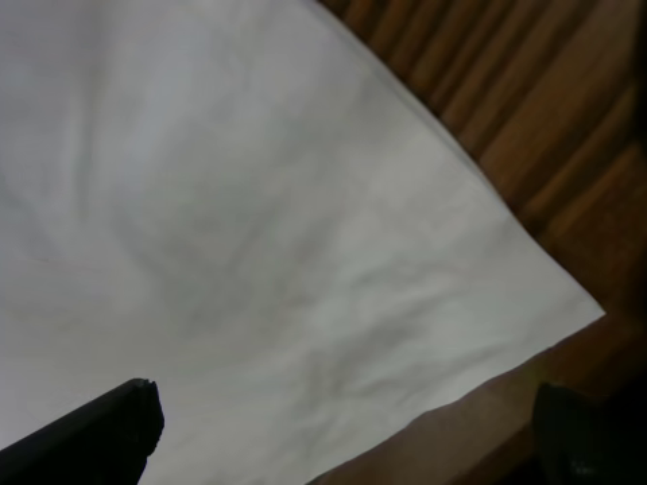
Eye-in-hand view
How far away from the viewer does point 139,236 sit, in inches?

5.9in

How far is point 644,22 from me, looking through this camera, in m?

0.106m

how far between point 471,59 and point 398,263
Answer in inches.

2.7in

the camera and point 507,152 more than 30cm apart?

nope

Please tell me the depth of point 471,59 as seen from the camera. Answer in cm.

11.4cm

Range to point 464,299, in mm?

158mm

